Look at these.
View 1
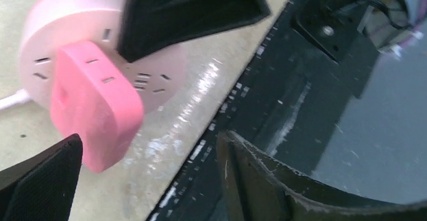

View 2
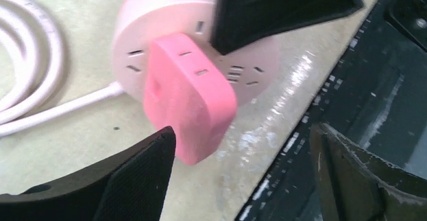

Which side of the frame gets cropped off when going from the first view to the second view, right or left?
right
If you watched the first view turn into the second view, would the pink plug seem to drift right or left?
right
